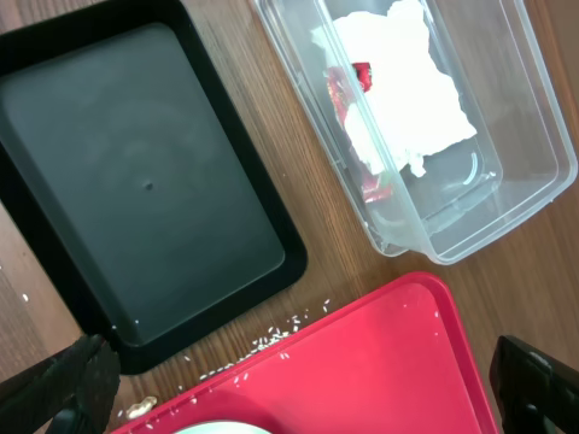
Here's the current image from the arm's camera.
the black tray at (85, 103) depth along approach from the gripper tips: 26.6 cm
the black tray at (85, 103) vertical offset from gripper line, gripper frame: up 1.5 cm
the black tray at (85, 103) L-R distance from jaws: left 18.5 cm
